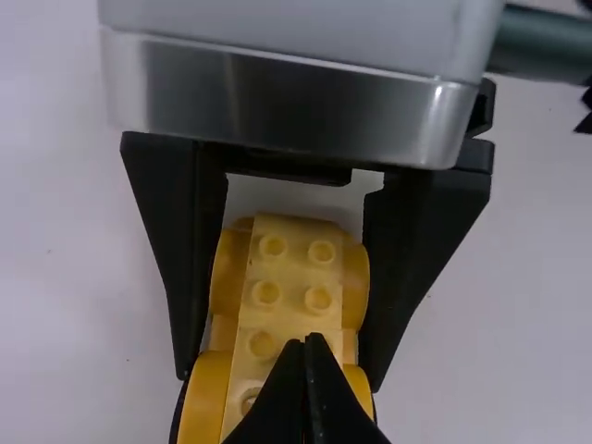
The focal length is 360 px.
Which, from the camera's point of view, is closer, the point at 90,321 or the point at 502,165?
the point at 90,321

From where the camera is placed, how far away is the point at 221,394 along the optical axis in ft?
0.335

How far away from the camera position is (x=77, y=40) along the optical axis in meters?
0.216

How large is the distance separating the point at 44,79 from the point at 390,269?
21.1cm

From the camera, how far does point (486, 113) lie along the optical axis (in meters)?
0.103

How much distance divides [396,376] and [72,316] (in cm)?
12.9

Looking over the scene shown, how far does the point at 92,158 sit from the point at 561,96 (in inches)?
12.08

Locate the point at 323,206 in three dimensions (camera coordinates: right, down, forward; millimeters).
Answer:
(10, -9, 181)

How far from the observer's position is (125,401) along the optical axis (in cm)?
12.6

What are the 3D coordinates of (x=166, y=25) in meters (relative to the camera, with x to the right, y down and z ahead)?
(-0.026, -0.038, 0.068)

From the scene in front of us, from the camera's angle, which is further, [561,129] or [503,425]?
[561,129]

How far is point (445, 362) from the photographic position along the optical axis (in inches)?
5.90

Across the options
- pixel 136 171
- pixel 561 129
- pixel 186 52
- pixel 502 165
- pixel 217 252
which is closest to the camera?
pixel 186 52

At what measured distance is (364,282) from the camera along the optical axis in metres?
0.127

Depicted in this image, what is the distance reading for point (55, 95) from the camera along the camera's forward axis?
0.191 m

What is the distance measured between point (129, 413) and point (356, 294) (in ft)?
0.293

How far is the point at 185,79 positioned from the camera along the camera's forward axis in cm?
7.2

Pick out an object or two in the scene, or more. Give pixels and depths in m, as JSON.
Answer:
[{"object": "assembly", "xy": [283, 295], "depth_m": 0.115}]
